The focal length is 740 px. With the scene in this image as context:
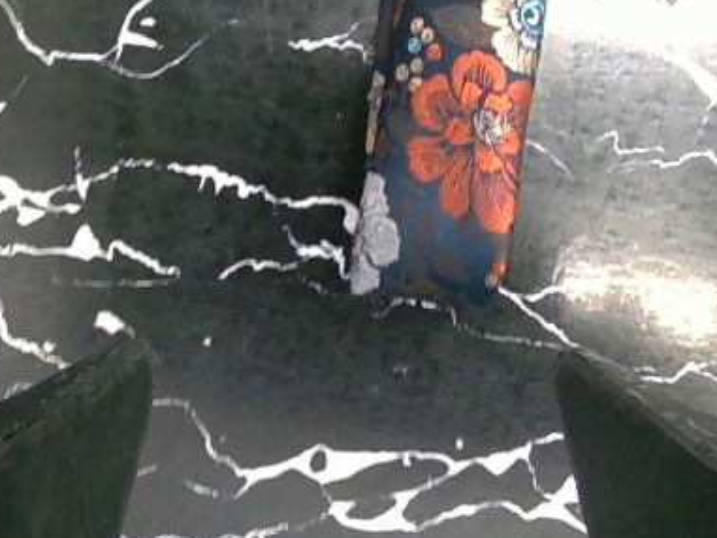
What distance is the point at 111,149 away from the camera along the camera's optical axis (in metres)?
0.177

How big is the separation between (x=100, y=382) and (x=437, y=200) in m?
0.070

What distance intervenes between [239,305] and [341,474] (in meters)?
0.054

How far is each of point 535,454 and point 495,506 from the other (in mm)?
19

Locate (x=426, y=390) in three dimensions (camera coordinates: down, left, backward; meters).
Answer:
(0.031, -0.017, -0.188)

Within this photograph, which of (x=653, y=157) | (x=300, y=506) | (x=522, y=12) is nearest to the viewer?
(x=522, y=12)

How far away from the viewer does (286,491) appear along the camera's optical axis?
19.9 cm

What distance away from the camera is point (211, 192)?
0.178 metres

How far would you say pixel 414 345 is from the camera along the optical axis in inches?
7.30

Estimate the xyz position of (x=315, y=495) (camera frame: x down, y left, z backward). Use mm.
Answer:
(62, 12, -199)

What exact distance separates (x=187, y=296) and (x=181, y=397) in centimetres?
2.8

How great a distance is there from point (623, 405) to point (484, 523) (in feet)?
0.316

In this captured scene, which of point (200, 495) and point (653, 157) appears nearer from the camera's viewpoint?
point (653, 157)

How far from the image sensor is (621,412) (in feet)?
0.378

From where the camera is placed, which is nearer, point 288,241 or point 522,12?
point 522,12

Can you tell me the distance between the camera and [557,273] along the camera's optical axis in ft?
0.584

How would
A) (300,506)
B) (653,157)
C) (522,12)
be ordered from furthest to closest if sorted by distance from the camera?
1. (300,506)
2. (653,157)
3. (522,12)

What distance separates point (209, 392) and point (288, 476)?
3.2cm

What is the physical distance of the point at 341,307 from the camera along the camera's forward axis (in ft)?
0.604

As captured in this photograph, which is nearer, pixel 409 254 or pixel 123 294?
pixel 409 254

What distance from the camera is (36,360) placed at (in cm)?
19.4

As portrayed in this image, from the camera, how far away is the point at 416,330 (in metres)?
0.184

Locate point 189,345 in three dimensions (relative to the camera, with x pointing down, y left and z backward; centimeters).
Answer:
(2.0, 4.4, -19.0)
